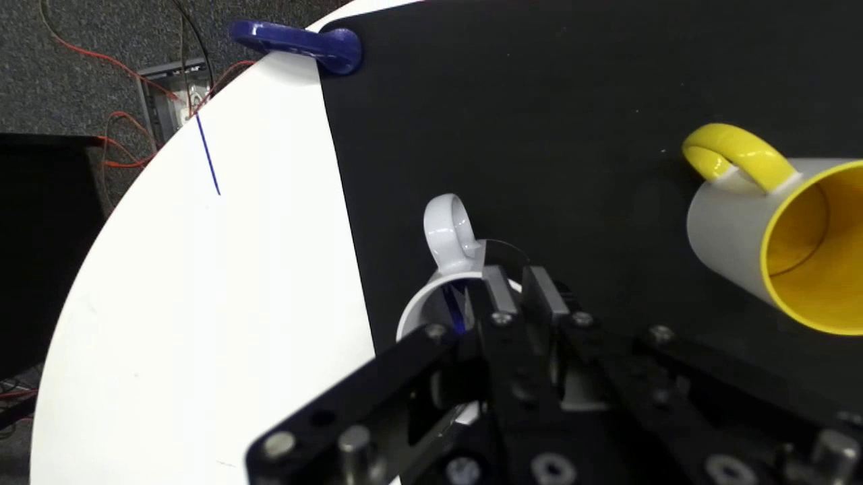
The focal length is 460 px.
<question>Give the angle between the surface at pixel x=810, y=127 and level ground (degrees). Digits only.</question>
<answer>1</answer>
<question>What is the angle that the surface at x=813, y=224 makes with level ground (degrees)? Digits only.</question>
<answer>7</answer>
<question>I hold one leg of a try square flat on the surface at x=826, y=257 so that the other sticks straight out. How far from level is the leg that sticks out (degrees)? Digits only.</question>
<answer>3</answer>
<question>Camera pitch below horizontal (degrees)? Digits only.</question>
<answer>75</answer>
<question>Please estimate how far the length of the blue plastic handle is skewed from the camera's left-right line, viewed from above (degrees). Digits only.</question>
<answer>3</answer>
